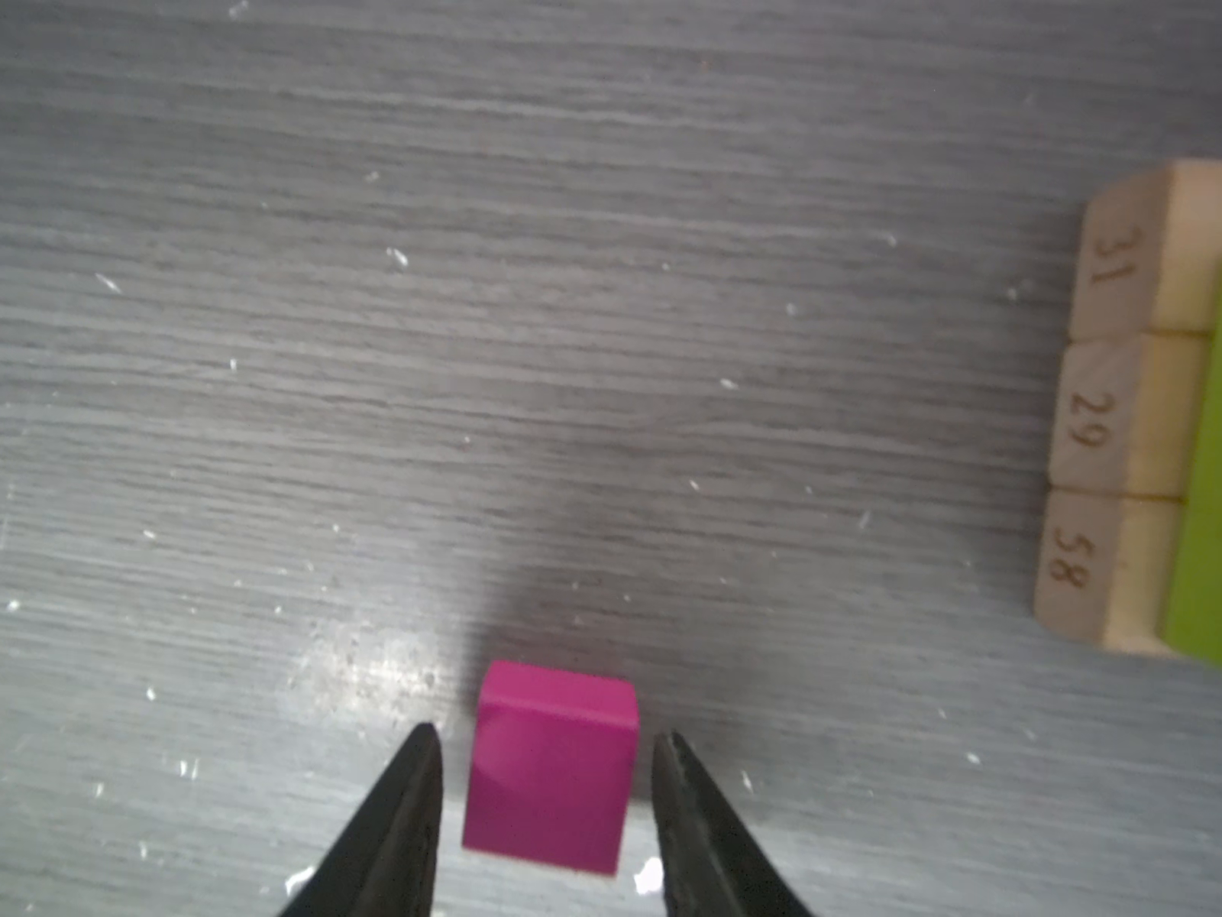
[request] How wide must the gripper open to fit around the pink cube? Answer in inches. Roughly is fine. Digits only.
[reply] 1
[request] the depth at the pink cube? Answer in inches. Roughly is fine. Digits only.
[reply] 4
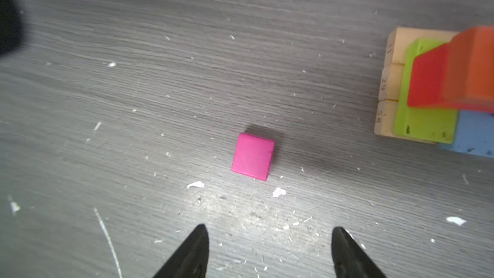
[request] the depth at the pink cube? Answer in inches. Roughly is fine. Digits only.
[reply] 6
